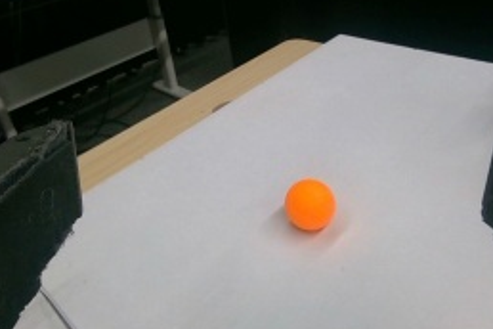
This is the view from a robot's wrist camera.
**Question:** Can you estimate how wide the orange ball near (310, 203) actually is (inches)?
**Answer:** 1.5 in

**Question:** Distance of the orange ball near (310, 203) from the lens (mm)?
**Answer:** 319 mm

